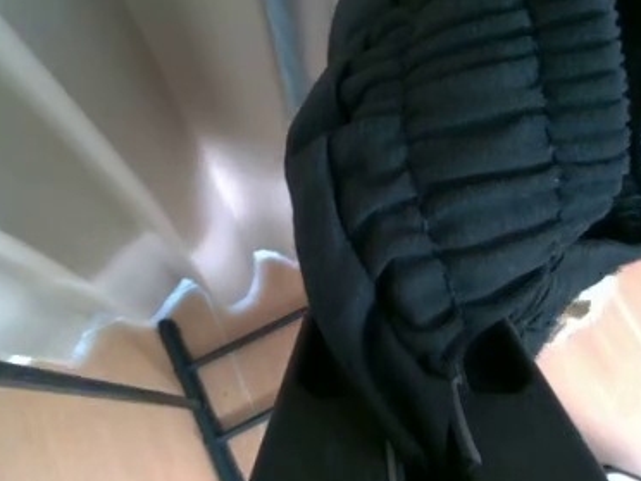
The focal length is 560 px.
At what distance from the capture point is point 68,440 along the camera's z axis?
4.039ft

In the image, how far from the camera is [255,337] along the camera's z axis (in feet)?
4.15

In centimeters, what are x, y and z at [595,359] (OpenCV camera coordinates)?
(60.2, 26.0, 118.7)

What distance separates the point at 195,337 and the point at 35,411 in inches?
14.95

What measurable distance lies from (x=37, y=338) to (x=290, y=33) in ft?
2.70

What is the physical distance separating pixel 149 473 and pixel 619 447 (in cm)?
99.1

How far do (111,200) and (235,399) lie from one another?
22.87 inches

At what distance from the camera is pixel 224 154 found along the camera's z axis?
86.3cm

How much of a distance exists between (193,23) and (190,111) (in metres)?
0.17

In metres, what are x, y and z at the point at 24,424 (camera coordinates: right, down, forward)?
(-0.642, 0.403, 1.248)

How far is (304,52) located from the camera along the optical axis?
0.66 meters

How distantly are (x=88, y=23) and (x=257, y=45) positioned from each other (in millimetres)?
173

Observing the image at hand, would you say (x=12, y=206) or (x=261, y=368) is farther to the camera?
(x=261, y=368)

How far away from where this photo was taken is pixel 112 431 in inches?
48.42

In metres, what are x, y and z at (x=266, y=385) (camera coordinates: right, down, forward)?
(-0.116, 0.317, 1.231)

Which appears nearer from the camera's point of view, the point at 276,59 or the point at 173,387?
the point at 276,59

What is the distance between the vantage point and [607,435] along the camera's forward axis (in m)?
1.14

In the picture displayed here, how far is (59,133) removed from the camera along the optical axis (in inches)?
24.99

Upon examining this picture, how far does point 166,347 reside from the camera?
1273 millimetres

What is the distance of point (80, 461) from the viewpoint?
47.81 inches

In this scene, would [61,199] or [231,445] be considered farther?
[231,445]
